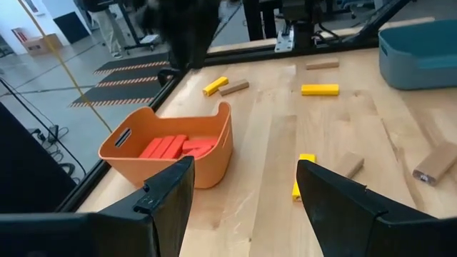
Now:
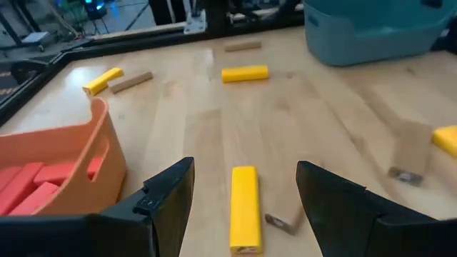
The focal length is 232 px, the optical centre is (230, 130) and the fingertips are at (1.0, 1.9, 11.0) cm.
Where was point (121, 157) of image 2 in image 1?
[231, 140]
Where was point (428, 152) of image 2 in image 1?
[451, 164]
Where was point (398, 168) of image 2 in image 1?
[420, 171]
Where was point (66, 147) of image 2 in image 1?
[199, 128]
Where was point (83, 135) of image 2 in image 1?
[211, 123]
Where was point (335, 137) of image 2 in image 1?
[380, 145]
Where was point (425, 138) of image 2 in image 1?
[453, 155]
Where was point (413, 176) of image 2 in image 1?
[429, 178]
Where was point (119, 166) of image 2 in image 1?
[230, 146]
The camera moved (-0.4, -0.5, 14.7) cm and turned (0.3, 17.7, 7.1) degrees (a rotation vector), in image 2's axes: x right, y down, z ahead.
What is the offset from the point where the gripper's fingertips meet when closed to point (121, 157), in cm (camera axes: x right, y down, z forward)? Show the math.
Match in image 1: (231, 140)
Lens distortion: small
With the camera's turn undone = (231, 140) rotated by (-0.3, -17.7, -7.1) degrees = (159, 146)
Parallax in x = 159 - 121 = 38 px
Pixels from centre = 159 - 230 = -71 px
Depth = (focal length · move right - pixels from centre · move ahead) / parallax = (232 · (-0.4) - (-71) · 14.7) / 38 = (-92.8 - (-1043.7)) / 38 = 950.9 / 38 = 25.0 cm
Right of the camera = (x - centre x) · depth / focal length = (121 - 230) · 25.0 / 232 = -11.7 cm
Down from the camera = (y - centre y) · depth / focal length = (157 - 130) · 25.0 / 232 = 2.9 cm
Offset = (right, down, depth) - fingertips = (-11.7, 2.9, 25.0) - (1.0, 1.9, 11.0) = (-12.7, 1.0, 14.0) cm
Would closing now pinch that exact spot? no
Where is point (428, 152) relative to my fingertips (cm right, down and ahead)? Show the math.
Match in image 1: (451, 164)
Lens distortion: small
With the camera's turn undone = (451, 164) rotated by (-0.3, -17.7, -7.1) degrees = (345, 140)
Parallax in x = 345 - 428 = -83 px
Pixels from centre = 345 - 230 = 115 px
Depth = (focal length · move right - pixels from centre · move ahead) / parallax = (232 · (-0.4) - 115 · 14.7) / (-83) = (-92.8 - 1690.5) / (-83) = -1783.3 / (-83) = 21.5 cm
Right of the camera ≈ 18.7 cm
Down from the camera ≈ 2.0 cm
Offset = (right, down, depth) - fingertips = (18.7, 2.0, 21.5) - (1.0, 1.9, 11.0) = (17.7, 0.1, 10.5) cm
Would closing now pinch that exact spot? no
